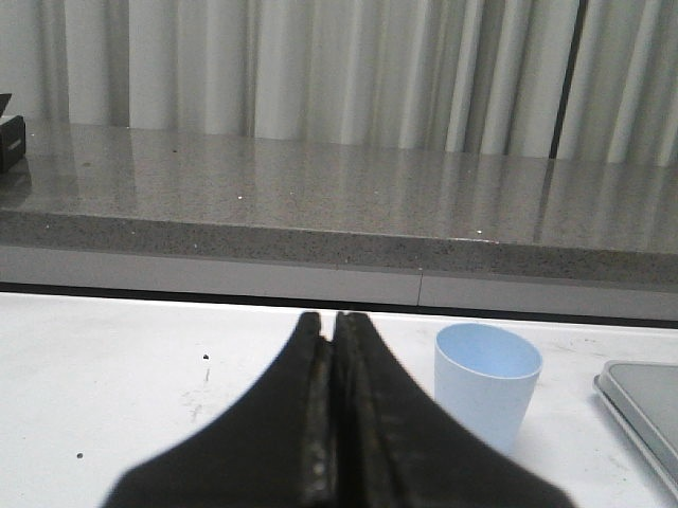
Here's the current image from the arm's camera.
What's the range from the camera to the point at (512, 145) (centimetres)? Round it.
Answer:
About 123 centimetres
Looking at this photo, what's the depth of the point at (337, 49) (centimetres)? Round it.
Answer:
About 113 centimetres
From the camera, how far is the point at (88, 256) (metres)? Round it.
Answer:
About 0.58 metres
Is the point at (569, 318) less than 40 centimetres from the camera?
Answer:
No
